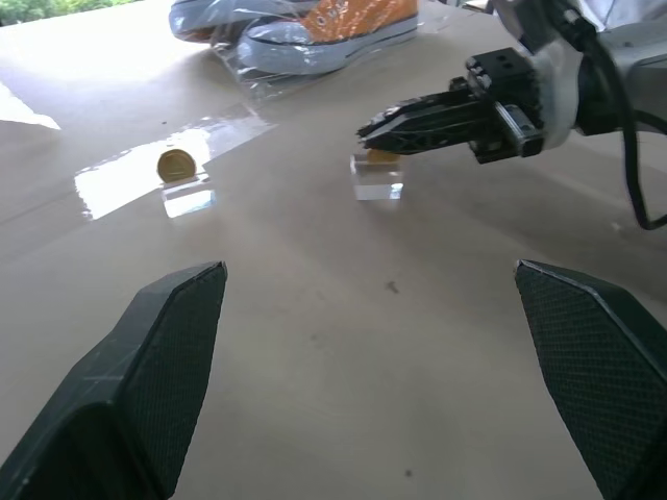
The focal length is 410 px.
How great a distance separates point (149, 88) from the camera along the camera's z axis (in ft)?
1.246

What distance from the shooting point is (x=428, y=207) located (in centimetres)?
26.1

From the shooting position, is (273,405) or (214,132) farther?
(214,132)

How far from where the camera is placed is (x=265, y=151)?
304 millimetres

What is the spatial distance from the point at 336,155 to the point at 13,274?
0.684ft

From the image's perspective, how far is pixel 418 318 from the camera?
0.195 m

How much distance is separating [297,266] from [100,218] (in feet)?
0.406

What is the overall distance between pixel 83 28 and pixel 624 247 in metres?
0.607

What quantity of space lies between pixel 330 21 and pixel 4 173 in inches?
13.32

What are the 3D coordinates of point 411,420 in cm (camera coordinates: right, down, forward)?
(3.0, 6.6, 15.6)

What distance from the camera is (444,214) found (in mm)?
257

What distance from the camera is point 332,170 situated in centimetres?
28.7

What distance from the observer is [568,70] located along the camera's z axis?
210mm

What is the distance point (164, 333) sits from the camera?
0.066 metres

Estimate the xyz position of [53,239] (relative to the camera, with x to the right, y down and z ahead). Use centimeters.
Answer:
(-15.6, -0.6, 22.3)

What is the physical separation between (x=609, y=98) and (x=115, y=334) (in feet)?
0.820

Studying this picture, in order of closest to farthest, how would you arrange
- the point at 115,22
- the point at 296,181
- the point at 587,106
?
1. the point at 587,106
2. the point at 296,181
3. the point at 115,22

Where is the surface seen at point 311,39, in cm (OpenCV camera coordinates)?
(-2.4, -21.9, 42.2)

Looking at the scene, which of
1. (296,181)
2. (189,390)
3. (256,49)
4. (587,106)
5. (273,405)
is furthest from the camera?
(256,49)

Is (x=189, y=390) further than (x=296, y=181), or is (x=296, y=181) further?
(x=296, y=181)

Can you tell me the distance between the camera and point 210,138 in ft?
1.034

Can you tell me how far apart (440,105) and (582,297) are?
0.197 metres

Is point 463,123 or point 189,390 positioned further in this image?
point 463,123
